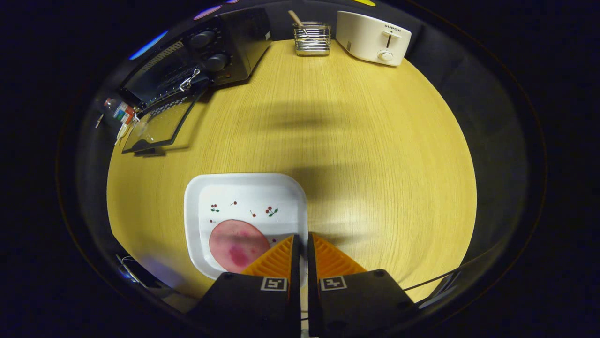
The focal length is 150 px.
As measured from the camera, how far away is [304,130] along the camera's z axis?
190 millimetres

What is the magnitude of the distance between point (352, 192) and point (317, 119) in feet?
0.383

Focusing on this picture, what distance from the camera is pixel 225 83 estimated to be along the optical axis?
20.1 centimetres

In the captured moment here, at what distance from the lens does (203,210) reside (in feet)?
0.524

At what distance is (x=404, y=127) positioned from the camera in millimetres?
187

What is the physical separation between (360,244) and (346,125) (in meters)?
0.176

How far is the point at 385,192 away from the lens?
6.50 inches

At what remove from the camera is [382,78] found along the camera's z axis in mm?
216

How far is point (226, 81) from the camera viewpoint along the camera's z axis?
0.196m

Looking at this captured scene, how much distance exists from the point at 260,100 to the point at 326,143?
135 millimetres

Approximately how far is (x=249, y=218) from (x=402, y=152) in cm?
22.3

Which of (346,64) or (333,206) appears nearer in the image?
(333,206)

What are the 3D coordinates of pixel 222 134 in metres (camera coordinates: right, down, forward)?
(-0.123, -0.064, 0.196)

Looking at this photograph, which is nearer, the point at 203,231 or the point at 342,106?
the point at 203,231

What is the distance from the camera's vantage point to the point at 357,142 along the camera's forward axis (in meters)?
0.183

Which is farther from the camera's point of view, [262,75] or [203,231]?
[262,75]

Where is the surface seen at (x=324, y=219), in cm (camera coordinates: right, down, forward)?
(2.2, 6.2, 16.1)
